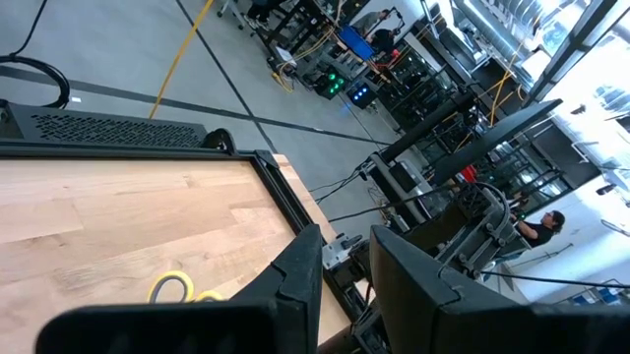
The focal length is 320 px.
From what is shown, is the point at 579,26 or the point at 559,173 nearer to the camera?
the point at 579,26

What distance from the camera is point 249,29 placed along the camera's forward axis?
4.539 meters

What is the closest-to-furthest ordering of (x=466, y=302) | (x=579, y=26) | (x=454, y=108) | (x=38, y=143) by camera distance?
(x=466, y=302) → (x=38, y=143) → (x=454, y=108) → (x=579, y=26)

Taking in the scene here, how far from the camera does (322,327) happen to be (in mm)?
627

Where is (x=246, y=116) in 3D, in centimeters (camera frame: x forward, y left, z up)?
(292.4, 65.1, 58.4)

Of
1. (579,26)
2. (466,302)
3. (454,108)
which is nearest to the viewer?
(466,302)

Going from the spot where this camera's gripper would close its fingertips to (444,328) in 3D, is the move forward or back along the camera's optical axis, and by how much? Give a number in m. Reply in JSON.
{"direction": "back", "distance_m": 0.053}

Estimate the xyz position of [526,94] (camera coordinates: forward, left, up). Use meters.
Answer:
(4.272, -2.824, 1.155)

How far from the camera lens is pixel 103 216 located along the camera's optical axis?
1.442 feet

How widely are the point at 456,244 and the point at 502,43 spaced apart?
191.31 inches

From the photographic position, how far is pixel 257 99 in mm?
3303

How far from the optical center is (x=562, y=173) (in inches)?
166.78

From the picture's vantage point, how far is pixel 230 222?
0.620m

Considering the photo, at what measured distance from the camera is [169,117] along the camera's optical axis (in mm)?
2127

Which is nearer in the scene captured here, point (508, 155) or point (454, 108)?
point (454, 108)

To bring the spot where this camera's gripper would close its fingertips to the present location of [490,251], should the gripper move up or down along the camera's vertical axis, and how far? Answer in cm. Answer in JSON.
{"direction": "down", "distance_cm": 7.0}

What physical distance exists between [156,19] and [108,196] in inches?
117.12

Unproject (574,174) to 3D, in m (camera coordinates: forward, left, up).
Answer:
(4.187, -3.413, 0.074)

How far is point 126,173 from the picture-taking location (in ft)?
1.672

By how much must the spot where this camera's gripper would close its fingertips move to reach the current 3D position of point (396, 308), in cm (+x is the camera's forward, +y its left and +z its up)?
(-3.0, -1.0, -1.3)

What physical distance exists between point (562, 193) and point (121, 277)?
524.2cm

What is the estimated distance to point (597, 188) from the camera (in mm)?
4209

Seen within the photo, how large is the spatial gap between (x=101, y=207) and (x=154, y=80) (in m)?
2.118

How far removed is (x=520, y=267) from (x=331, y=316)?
519.4cm

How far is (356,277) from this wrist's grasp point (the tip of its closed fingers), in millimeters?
639

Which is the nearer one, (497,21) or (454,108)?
(454,108)

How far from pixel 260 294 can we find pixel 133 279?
43.9 cm
